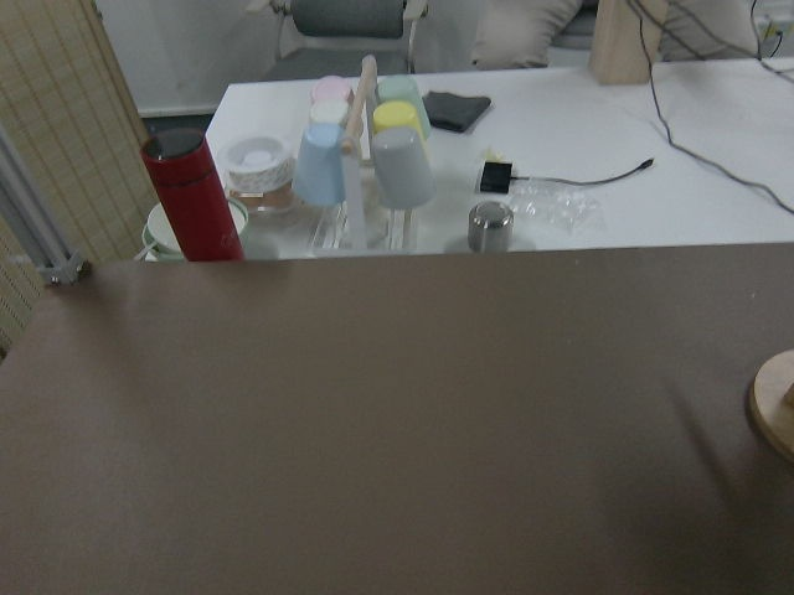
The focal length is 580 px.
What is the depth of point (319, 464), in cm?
43.0
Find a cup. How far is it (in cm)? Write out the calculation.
Position in the image: (403, 174)
Edge pixels: (393, 128), (411, 207)
Apparent span = sqrt((411 - 393)^2 + (207 - 128)^2) = 81 px
Physical span ≈ 9.4 cm
Depth = focal length * physical span / apparent span = 580 * 9.4 / 81 = 67.3 cm
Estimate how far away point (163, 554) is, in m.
0.386
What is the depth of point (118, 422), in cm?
46.3
